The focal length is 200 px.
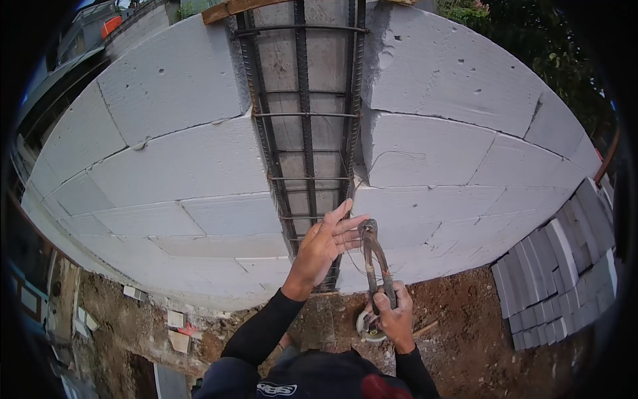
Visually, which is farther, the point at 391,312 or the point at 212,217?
the point at 212,217

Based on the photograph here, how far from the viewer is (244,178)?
424 mm

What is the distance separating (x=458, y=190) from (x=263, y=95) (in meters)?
0.567

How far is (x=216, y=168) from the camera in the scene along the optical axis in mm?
387

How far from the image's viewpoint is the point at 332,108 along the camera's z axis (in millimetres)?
407

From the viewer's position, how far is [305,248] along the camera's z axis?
31.8cm

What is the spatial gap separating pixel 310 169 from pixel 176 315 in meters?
1.811

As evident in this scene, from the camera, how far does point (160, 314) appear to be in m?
1.303

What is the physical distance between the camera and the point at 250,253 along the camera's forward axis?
28.09 inches

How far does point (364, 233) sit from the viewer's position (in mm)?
306

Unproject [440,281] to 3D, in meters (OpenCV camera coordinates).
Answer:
(0.963, 0.553, 1.312)

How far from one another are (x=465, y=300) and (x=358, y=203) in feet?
4.758

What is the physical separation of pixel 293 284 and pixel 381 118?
32.5 cm

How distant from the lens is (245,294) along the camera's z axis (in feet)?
4.151

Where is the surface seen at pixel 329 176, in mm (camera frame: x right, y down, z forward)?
(36, -98, 577)

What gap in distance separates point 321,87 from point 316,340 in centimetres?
139.8

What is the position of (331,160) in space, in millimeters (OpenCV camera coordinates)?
(39, -134, 534)

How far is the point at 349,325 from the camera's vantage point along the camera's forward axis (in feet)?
4.169

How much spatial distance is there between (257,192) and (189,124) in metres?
0.230
